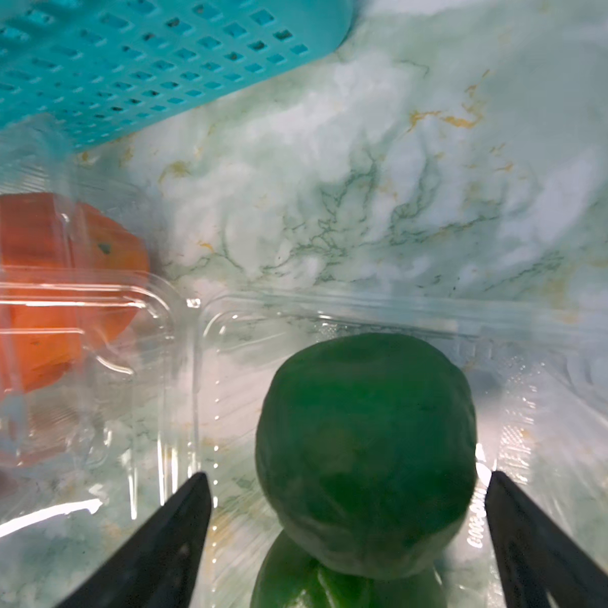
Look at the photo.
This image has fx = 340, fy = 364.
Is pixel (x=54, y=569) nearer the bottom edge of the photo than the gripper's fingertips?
yes
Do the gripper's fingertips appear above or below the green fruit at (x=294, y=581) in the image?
above
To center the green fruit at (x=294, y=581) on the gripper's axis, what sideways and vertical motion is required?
left: 1.5 cm, then down: 4.0 cm
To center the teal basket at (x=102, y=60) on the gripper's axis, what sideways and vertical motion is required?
left: 8.6 cm, then up: 10.5 cm
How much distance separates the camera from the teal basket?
12.1 cm
